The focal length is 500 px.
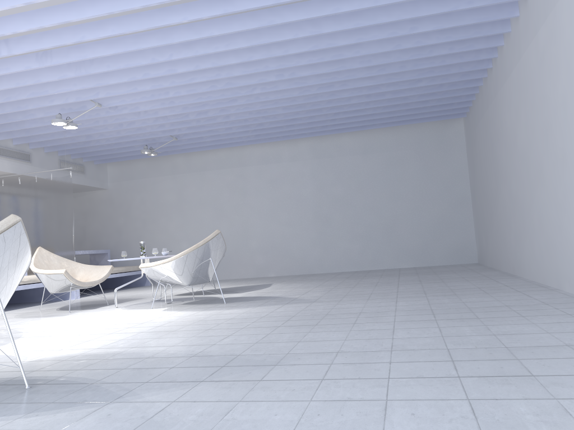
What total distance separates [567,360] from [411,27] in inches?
145

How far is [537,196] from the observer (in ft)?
14.7

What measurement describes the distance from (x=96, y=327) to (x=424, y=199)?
6.33m

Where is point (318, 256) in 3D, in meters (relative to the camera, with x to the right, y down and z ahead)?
(0.58, 0.76, 9.17)

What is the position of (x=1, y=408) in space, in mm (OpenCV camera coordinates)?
(-1069, 725, 1861)

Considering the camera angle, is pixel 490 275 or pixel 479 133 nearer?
pixel 490 275

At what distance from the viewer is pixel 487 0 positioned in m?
4.25

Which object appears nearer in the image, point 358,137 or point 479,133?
point 479,133

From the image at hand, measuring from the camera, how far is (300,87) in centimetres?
640

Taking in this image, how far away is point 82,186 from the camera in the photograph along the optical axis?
9.55 metres

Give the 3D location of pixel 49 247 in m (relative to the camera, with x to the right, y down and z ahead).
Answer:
(-3.61, 0.49, 7.54)

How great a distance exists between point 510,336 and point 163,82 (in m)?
4.62

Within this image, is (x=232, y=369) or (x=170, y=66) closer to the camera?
(x=232, y=369)

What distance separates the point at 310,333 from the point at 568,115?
94.2 inches

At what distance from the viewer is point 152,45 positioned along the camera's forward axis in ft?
15.0

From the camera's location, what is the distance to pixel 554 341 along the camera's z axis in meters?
2.25

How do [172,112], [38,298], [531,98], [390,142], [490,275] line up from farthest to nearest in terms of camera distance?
[390,142], [38,298], [172,112], [490,275], [531,98]

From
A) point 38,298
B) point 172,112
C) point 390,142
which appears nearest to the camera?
point 172,112

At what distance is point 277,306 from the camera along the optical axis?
14.6 ft

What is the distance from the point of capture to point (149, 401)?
180 centimetres

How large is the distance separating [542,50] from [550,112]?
0.51 metres

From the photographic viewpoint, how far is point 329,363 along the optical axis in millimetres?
2160

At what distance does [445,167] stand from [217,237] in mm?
5168
